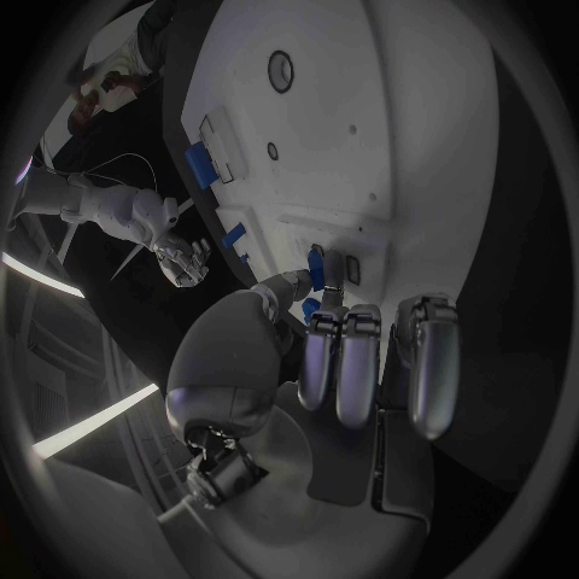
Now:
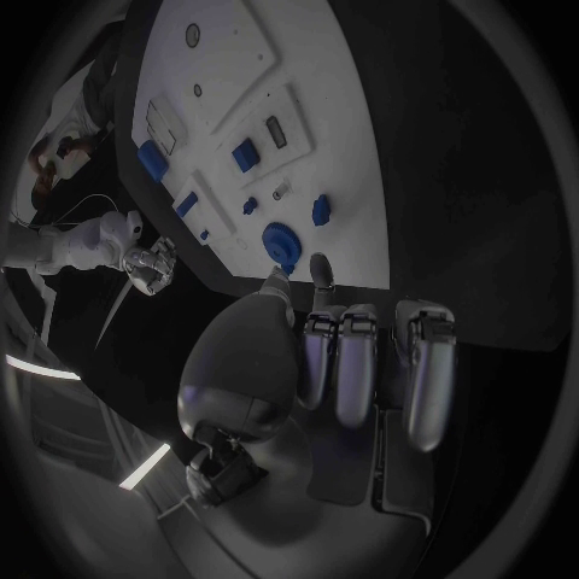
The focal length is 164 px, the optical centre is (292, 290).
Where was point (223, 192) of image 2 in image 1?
[275, 246]
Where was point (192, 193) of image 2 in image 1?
[240, 225]
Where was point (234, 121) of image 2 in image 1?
[309, 212]
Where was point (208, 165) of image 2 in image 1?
[265, 216]
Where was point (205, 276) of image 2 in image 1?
[233, 266]
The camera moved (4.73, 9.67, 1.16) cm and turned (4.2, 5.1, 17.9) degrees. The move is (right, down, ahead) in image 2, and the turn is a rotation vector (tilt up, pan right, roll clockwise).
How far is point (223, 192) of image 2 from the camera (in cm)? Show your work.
In image 1: (275, 246)
Lens distortion: too large to triangulate
Depth ≈ 21.7 cm
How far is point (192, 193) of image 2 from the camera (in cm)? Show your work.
In image 1: (240, 225)
Lens distortion: too large to triangulate
Depth ≈ 22.2 cm
